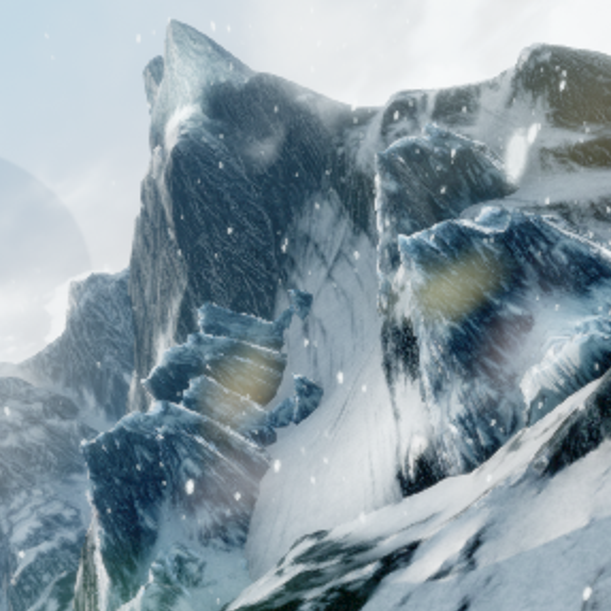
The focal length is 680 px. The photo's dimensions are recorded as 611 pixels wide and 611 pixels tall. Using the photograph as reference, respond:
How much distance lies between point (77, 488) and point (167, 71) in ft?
120

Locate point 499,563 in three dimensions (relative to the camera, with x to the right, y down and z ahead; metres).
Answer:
(2.59, 3.45, 8.63)

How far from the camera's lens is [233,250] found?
41.3 metres

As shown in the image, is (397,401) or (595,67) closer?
(397,401)

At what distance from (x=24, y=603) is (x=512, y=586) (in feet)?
168

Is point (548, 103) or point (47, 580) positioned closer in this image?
point (548, 103)

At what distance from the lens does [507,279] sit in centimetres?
1856

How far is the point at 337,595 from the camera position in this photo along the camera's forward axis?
10.9m

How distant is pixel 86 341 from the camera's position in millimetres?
76877

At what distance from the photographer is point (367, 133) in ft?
128

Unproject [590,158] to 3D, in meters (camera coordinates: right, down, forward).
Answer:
(10.63, -5.40, 25.17)

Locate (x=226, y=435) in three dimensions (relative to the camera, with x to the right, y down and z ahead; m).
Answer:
(-2.94, 4.99, 25.82)

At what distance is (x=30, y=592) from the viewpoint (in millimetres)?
49787

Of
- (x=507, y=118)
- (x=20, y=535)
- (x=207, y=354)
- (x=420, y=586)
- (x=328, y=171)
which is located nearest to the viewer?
(x=420, y=586)

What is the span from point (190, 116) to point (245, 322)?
2088 centimetres

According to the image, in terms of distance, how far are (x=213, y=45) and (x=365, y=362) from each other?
39.4m

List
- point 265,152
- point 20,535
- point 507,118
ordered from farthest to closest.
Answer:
point 20,535, point 265,152, point 507,118

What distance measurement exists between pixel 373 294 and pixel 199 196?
18.2 m

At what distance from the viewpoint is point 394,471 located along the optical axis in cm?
1759

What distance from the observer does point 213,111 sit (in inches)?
1980

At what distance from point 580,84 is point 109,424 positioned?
186 feet

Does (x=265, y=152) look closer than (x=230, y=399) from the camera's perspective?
No

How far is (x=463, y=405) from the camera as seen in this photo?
16.2 metres
